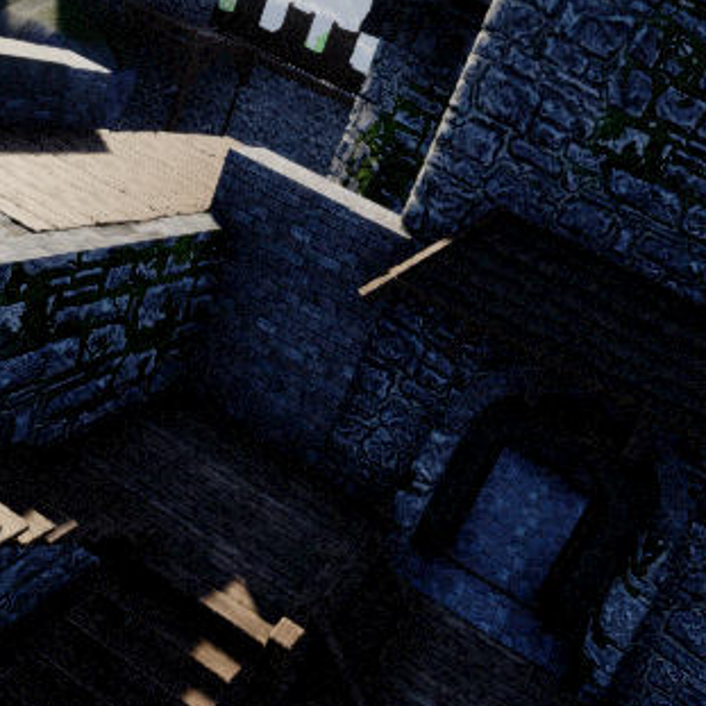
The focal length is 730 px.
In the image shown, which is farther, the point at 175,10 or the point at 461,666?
the point at 175,10

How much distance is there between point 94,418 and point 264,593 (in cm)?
332

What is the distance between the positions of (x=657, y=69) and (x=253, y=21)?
71.7ft

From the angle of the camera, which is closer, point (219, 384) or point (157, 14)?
point (219, 384)

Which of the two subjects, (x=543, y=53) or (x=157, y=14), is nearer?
(x=543, y=53)

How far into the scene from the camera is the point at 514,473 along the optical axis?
15.3 meters

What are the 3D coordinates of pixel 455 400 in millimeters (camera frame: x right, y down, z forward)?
(1426, 625, 9947)

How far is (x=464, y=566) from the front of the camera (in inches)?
465

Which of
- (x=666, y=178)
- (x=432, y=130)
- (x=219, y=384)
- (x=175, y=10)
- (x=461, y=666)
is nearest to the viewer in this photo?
(x=666, y=178)

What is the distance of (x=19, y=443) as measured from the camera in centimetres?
874

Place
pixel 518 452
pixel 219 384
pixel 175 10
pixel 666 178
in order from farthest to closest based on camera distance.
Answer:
1. pixel 175 10
2. pixel 518 452
3. pixel 219 384
4. pixel 666 178

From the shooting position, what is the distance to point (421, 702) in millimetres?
9180

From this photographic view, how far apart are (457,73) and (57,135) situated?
23.8ft

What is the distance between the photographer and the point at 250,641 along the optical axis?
26.2 ft

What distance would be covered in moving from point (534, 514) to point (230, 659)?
308 inches

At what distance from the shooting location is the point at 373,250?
32.3 feet

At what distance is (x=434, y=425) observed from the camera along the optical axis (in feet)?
33.7

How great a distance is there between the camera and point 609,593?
10.1 m

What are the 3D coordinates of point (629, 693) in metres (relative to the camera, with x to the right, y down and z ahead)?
(3.84, 4.65, 10.13)

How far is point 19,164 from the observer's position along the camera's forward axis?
9.42m

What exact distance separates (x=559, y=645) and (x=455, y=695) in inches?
93.4

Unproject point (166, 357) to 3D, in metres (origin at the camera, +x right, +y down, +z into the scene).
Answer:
(-2.68, 0.03, 10.82)

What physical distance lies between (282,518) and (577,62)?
6893 millimetres
